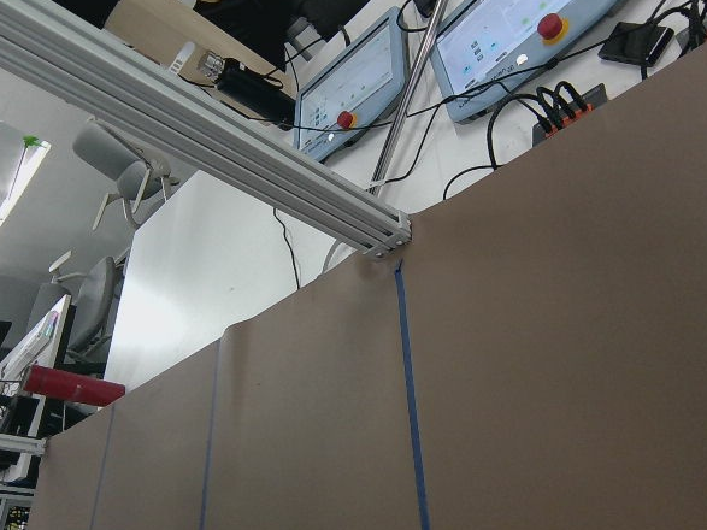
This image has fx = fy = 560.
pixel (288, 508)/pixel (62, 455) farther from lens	pixel (62, 455)
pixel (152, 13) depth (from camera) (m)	1.082
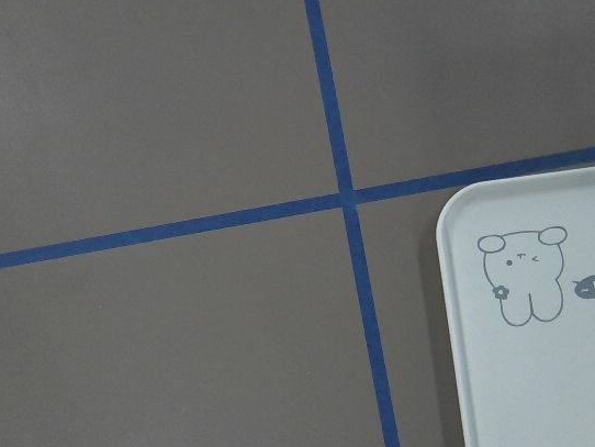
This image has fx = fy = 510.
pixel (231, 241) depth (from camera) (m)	0.353
